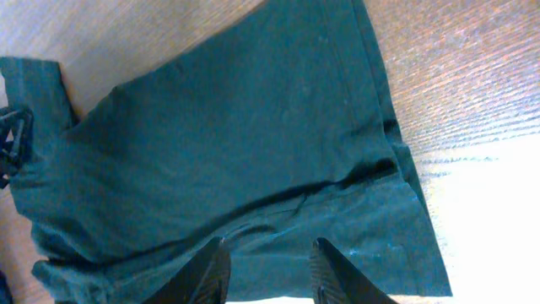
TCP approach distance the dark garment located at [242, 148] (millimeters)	176
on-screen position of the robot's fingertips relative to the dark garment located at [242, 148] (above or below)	below
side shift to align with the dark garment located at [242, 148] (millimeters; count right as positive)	-26
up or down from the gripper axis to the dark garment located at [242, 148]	down
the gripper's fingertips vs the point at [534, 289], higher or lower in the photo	higher
